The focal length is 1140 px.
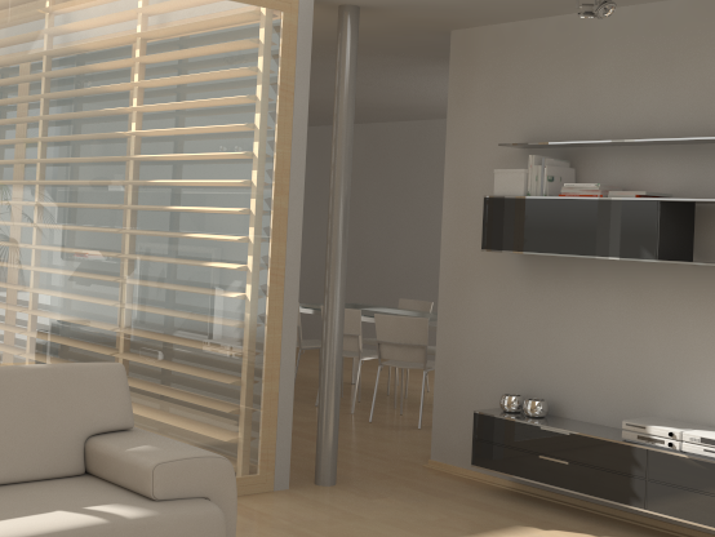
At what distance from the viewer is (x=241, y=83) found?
6036 mm

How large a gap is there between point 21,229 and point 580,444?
2.91m

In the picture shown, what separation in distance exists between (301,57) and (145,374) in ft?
6.22

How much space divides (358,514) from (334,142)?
79.9 inches

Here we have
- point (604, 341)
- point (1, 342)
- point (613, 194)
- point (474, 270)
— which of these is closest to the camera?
point (1, 342)

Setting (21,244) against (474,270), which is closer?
(21,244)

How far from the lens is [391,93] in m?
10.5

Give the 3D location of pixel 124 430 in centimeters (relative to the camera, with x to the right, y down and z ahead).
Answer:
(-94, 65, 477)

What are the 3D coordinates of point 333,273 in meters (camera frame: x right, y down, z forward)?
(-0.13, 0.02, 6.44)

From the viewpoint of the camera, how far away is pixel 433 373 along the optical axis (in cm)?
1172

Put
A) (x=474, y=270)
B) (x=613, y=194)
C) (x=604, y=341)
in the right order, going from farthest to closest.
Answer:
1. (x=474, y=270)
2. (x=604, y=341)
3. (x=613, y=194)

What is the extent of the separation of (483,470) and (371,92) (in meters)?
4.70

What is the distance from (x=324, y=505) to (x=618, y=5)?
3057 millimetres

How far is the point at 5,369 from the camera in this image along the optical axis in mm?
4526

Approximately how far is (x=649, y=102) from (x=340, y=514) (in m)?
2.64

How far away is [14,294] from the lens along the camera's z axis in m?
5.35

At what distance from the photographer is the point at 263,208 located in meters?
6.17

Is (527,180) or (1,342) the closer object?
(1,342)

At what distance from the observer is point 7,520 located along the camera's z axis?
3.92 metres

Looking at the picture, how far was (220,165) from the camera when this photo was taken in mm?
5985

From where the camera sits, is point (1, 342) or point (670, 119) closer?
point (1, 342)

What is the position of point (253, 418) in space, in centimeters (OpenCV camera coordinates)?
(-55, 80, 621)

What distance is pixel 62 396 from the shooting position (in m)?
4.60
